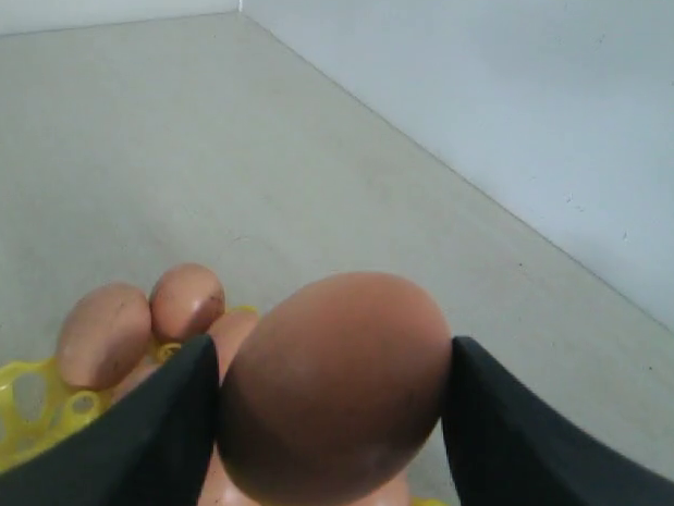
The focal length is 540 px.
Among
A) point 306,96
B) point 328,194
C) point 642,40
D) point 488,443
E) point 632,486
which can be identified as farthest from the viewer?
point 306,96

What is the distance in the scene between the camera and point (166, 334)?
0.960 feet

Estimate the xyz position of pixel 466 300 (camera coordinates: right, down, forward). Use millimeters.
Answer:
(99, 37, 415)

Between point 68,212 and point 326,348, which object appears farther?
point 68,212

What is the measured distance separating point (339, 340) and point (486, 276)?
14.08 inches

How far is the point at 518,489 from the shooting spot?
8.2 cm

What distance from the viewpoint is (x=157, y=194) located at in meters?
0.445

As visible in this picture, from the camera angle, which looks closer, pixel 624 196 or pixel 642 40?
pixel 642 40

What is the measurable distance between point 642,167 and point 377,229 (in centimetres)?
20.7

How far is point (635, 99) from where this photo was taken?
15.50 inches

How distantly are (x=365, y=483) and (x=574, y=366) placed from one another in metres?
0.362

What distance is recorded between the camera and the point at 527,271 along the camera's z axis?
452 mm

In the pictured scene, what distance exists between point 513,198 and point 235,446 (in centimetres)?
45.0

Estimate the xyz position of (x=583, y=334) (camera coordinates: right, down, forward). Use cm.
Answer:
(18.4, 6.1, 40.9)

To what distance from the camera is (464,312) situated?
40.5 cm

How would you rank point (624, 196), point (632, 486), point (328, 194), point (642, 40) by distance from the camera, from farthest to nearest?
point (328, 194)
point (624, 196)
point (642, 40)
point (632, 486)

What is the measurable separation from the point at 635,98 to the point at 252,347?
393mm

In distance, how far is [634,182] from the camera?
1.361ft

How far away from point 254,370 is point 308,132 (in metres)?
0.475

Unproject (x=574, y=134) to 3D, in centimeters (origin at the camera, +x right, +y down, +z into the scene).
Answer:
(19.3, -9.7, 43.8)

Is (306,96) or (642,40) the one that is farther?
(306,96)

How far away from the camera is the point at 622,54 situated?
0.391 m

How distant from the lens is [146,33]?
0.658m
